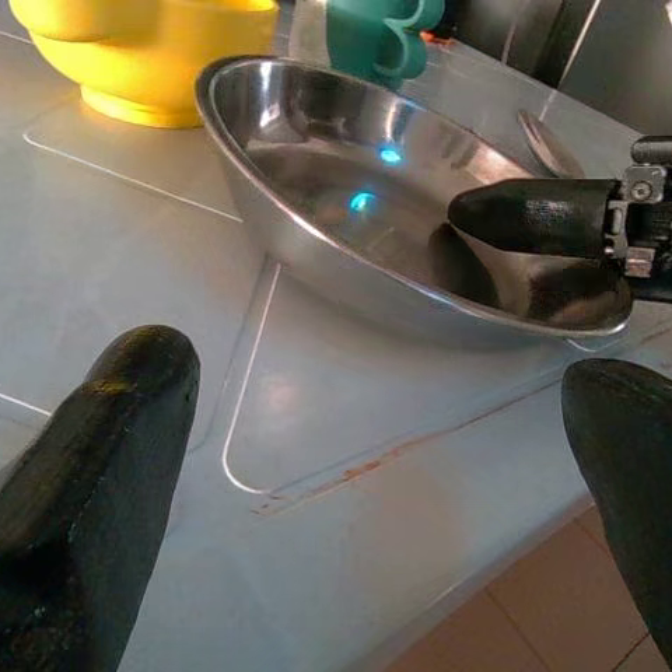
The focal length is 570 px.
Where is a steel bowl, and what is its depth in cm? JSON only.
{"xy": [346, 174], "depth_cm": 25.0}
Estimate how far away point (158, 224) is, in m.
0.192
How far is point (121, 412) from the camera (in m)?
0.070
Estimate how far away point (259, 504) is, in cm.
12.0
